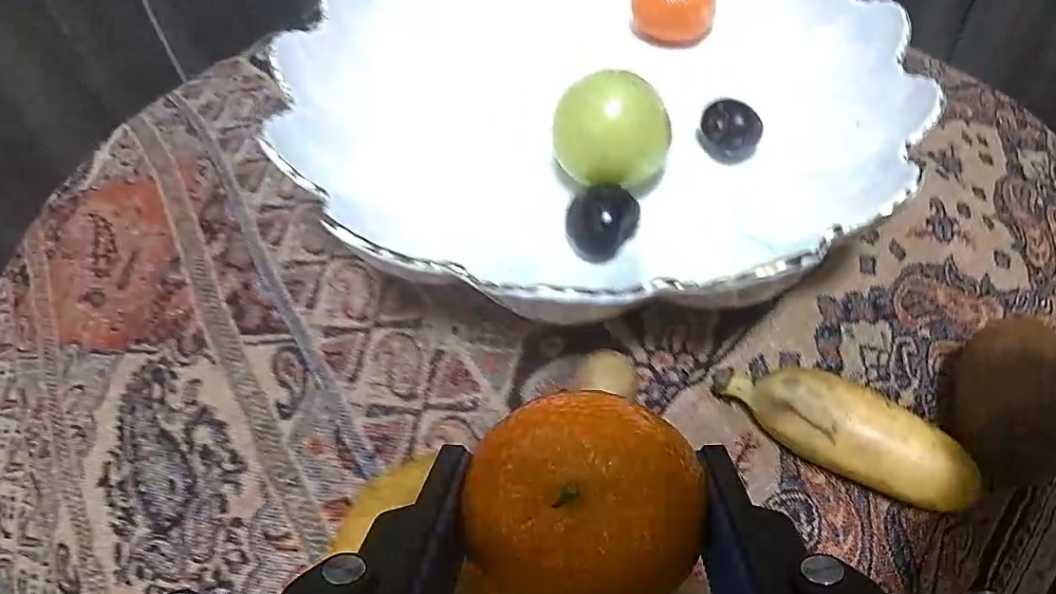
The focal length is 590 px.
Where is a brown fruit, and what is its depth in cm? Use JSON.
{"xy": [1012, 414], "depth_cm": 15.5}
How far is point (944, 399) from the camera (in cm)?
19.8
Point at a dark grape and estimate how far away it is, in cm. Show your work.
Location: (606, 213)
Edge pixels: (574, 247), (628, 192)
Span in pixels = sqrt((628 - 574)^2 + (247 - 192)^2) = 77 px
Physical span: about 2.9 cm
Distance from the camera = focal length * physical span / span in pixels = 590 * 2.9 / 77 = 22.2 cm
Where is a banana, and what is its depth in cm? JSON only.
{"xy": [843, 427], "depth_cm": 17.2}
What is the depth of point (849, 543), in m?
0.173
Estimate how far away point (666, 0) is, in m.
0.273
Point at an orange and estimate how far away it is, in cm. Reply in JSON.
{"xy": [580, 495], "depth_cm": 9.0}
